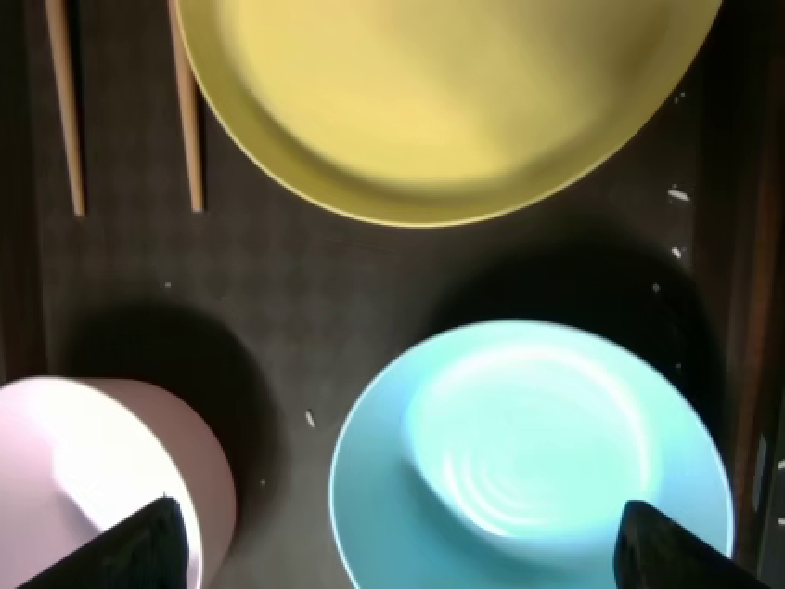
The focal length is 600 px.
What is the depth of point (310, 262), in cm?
23.7
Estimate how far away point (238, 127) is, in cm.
22.1
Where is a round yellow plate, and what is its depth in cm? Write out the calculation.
Location: (425, 110)
Edges: (216, 113), (652, 113)
Apparent span = 652 − 216 = 436 px
True span ≈ 15.0 cm
Depth = focal length × true span / apparent span = 600 × 15.0 / 436 = 20.6 cm
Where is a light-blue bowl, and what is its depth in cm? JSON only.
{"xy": [479, 567], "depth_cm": 22.6}
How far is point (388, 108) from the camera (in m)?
0.22
